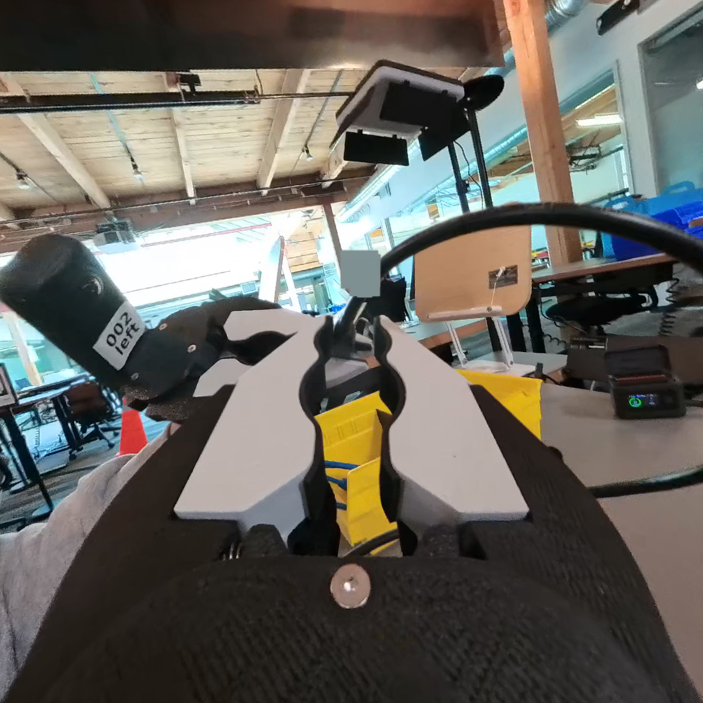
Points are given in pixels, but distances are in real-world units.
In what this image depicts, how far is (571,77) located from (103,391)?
608.7cm

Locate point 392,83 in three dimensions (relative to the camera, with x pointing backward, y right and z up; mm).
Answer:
(-747, 91, 589)

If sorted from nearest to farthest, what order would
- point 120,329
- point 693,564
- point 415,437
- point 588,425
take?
point 415,437 → point 120,329 → point 693,564 → point 588,425

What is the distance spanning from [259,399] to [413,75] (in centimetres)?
92.5

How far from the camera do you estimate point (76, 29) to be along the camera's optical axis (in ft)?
5.78

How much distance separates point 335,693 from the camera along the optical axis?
0.04 m

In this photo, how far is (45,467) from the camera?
3.76 m

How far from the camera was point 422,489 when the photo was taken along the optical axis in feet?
0.22

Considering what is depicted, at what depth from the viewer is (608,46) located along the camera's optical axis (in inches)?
123.63

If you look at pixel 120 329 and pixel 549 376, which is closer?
pixel 120 329

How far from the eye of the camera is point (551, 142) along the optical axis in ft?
8.60

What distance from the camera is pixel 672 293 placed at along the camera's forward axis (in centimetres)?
303.1

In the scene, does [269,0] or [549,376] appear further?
[269,0]

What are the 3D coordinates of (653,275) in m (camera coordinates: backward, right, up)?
(-1.555, 1.385, 0.351)

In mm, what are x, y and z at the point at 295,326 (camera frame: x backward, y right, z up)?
(-205, -33, 15)

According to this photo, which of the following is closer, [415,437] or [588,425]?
[415,437]

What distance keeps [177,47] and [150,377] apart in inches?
99.67

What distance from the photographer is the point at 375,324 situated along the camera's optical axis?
0.12 meters

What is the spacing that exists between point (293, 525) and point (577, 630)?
2.04 inches

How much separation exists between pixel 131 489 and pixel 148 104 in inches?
158.55

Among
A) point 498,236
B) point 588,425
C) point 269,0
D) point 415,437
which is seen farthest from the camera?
point 269,0

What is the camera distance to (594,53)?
3.24 metres

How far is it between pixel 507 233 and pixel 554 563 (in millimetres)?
777
